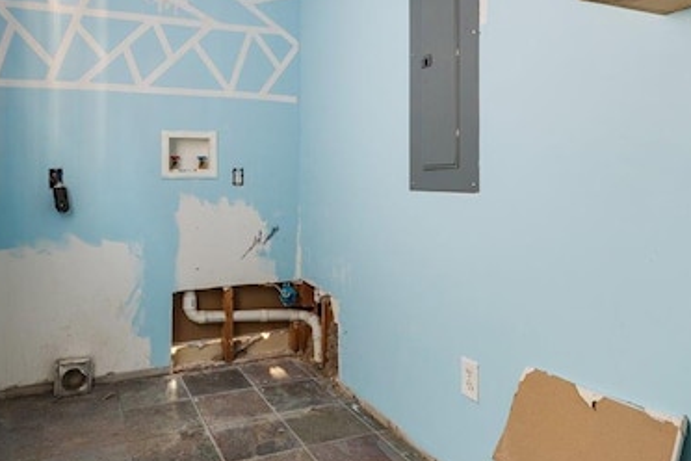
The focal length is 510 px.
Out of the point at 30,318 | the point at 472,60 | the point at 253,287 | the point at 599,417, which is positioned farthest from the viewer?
the point at 253,287

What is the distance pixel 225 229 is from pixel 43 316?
1.00 meters

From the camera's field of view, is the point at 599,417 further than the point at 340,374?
No

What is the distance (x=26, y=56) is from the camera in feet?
7.52

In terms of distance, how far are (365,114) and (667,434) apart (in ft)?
5.22

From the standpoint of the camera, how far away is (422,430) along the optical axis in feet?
6.65

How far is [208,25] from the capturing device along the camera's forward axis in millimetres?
2671

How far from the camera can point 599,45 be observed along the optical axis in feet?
4.23

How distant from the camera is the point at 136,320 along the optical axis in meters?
2.67

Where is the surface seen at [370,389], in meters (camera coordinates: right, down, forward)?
(0.10, 0.69, 2.37)

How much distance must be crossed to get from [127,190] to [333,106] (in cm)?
116

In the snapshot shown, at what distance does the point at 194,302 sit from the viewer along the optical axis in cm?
282

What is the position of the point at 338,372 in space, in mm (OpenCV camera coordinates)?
(-48, 691, 2629)

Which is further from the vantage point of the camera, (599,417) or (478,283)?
(478,283)

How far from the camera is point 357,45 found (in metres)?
2.36

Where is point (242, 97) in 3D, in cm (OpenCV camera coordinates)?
(-59, -75, 280)

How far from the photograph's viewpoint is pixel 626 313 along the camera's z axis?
4.28 feet

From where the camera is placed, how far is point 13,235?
2.37 metres

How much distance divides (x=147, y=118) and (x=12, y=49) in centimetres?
69

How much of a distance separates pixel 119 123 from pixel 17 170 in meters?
0.53

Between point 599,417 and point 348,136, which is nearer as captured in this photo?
point 599,417

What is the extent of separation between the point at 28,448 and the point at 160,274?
0.99 meters

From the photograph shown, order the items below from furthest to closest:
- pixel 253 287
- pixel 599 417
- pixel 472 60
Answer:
1. pixel 253 287
2. pixel 472 60
3. pixel 599 417
